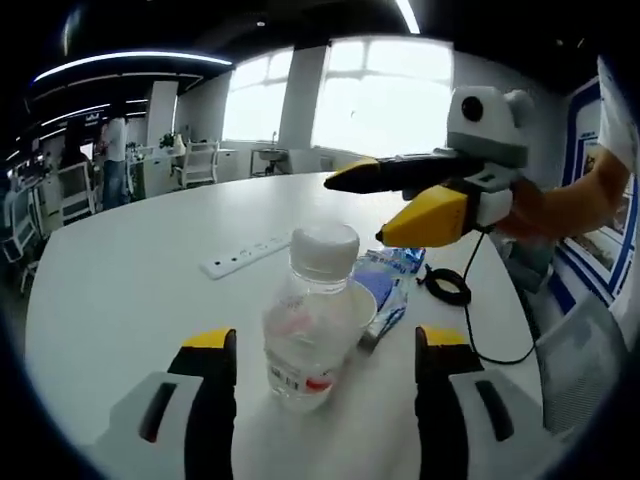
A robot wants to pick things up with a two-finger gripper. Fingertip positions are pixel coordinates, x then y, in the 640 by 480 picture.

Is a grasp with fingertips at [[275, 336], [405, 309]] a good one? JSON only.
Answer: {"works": false, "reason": "slips"}

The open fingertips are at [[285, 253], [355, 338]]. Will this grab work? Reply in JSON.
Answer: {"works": true}

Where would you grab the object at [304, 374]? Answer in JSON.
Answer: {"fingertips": [[255, 303], [376, 283]]}

